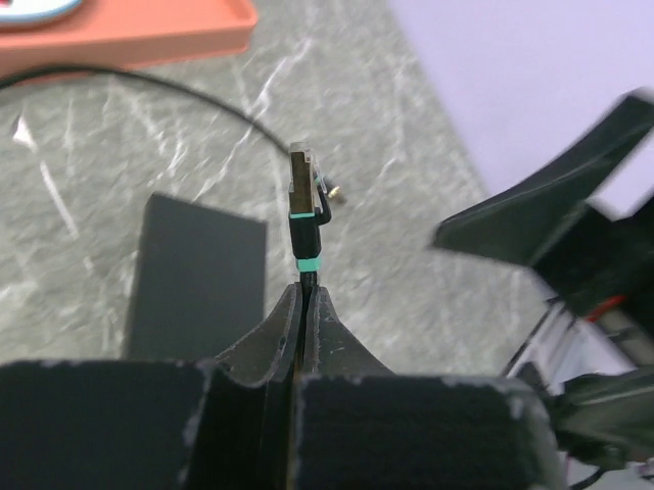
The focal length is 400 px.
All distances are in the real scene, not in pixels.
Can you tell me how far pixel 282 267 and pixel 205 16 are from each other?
27.4cm

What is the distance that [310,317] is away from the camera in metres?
0.109

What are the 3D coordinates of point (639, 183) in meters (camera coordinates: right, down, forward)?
(0.456, -0.094, 0.575)

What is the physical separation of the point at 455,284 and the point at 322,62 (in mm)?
344

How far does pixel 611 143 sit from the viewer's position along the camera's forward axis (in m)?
0.183

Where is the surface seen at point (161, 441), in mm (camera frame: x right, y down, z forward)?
(-13, 15, 31)

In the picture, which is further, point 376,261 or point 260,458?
point 376,261

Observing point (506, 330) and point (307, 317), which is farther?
point (506, 330)

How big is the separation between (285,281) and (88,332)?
6.56 inches

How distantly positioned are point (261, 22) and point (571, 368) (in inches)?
27.13

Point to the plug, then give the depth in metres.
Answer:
(304,199), 0.129 metres

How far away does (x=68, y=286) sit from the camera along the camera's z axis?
27.3cm

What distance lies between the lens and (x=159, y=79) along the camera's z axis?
370 mm

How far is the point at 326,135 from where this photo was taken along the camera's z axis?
0.483 metres

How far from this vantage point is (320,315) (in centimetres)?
11.0

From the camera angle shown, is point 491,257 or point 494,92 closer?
point 491,257

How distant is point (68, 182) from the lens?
0.967ft

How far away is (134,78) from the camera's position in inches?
14.00
